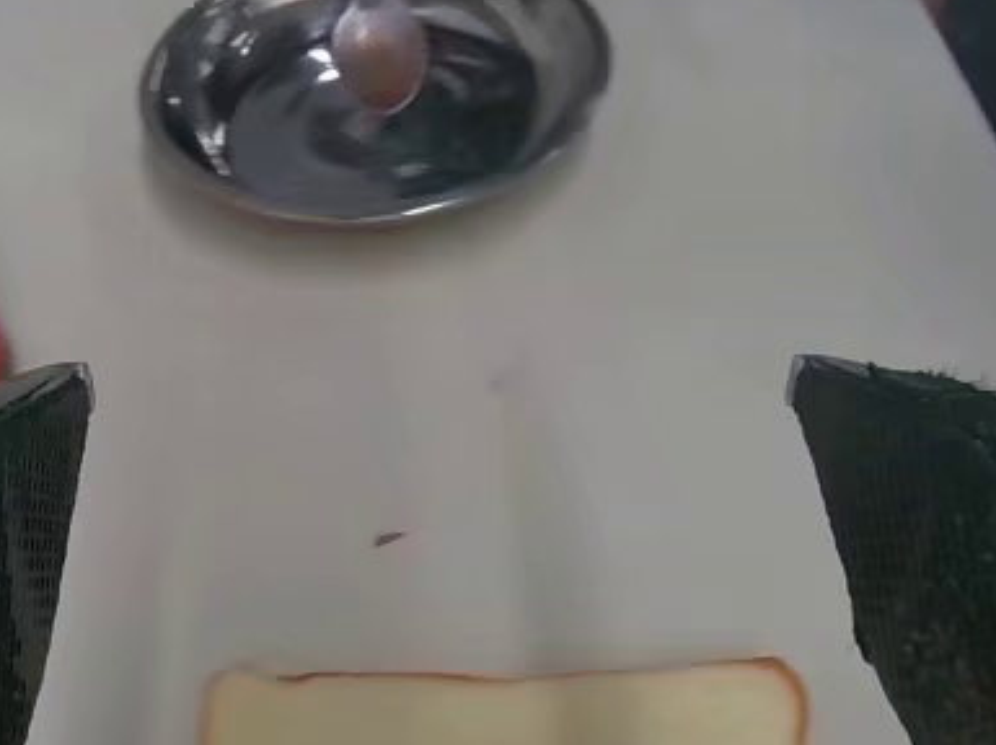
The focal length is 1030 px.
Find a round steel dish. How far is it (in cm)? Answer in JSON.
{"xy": [247, 104], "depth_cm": 32.5}
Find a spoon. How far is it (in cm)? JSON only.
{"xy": [378, 45], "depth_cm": 31.6}
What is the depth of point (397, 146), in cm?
30.8
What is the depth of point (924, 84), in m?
0.302
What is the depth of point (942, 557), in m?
0.075
